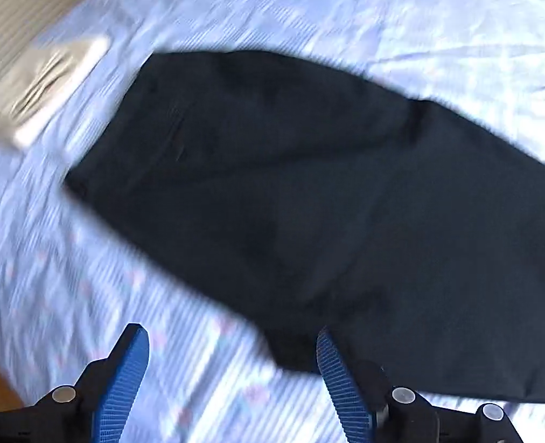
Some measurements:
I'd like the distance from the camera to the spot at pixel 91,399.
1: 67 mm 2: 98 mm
1: 67 mm
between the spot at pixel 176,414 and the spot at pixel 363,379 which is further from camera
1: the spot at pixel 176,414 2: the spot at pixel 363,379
1: the spot at pixel 176,414
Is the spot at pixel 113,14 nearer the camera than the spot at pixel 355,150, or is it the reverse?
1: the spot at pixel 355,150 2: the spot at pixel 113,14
1: the spot at pixel 355,150
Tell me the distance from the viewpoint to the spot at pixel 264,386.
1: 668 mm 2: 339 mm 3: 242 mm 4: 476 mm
3: 242 mm
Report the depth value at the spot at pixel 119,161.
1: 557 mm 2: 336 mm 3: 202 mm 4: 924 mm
2: 336 mm
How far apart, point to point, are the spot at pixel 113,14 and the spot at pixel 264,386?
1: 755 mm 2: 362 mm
1: 755 mm
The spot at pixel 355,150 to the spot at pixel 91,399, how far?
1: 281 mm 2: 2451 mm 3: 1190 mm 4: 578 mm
1: 281 mm
